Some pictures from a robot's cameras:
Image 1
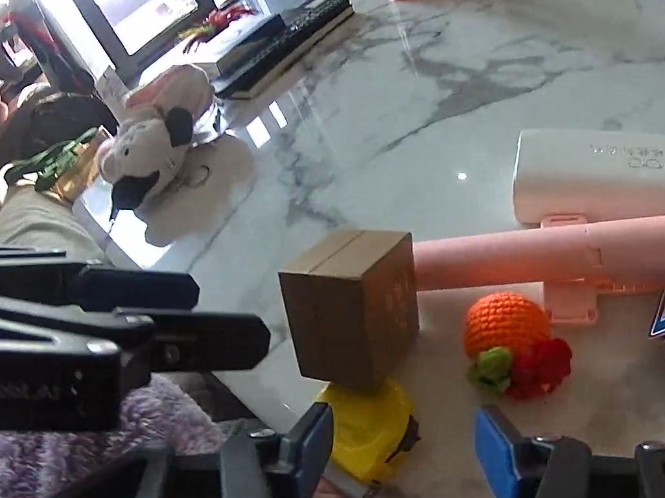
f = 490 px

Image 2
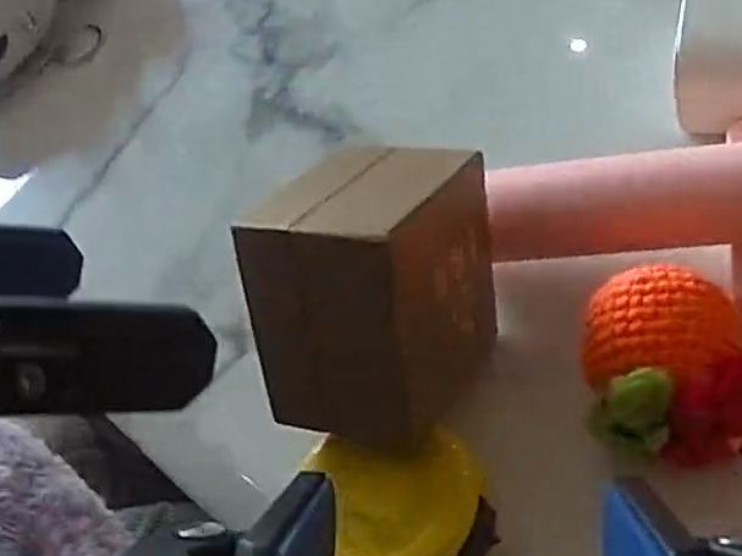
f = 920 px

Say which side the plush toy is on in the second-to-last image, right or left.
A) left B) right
B)
